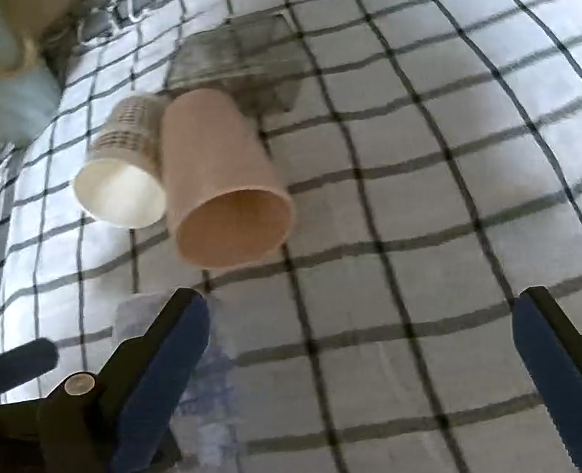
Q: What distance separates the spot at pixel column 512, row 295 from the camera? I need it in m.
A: 0.215 m
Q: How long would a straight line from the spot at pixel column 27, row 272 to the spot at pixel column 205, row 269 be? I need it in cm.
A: 20.5 cm
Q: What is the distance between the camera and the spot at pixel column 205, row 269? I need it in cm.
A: 29.7 cm
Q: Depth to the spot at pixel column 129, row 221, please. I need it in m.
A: 0.325 m
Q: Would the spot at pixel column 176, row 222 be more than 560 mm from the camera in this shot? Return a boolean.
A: False
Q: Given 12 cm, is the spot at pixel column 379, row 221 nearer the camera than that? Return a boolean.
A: False
